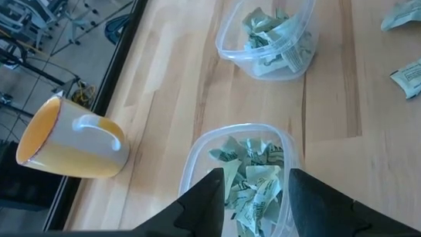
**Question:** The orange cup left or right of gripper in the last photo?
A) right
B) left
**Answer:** B)

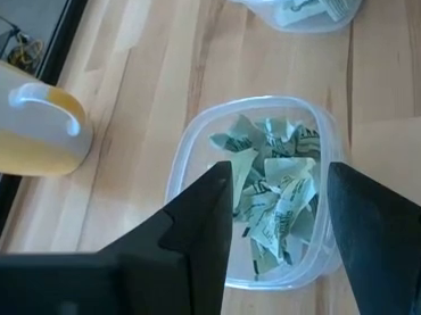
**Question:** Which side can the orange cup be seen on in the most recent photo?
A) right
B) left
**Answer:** B)

